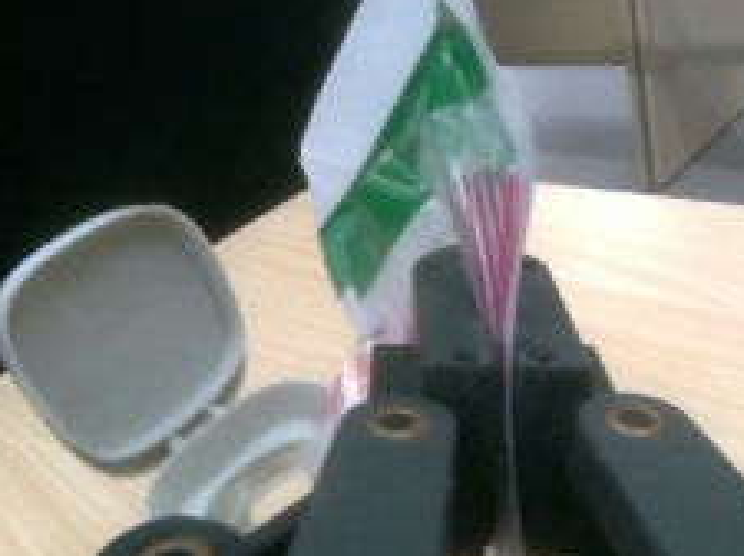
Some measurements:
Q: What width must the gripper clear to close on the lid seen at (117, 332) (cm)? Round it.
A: 7
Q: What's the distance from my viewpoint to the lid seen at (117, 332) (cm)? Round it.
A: 24
